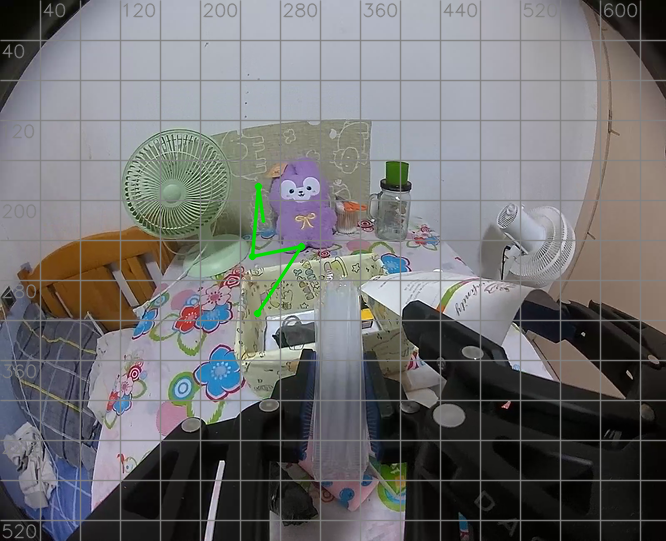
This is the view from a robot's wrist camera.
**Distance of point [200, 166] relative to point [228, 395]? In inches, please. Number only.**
14.3

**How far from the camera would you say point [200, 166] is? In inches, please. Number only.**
13.9

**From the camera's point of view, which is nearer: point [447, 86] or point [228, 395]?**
point [228, 395]

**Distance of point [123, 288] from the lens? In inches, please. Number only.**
26.0

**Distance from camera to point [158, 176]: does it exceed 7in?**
yes

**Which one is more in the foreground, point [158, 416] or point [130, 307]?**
point [158, 416]

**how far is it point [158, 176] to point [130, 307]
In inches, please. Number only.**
25.3

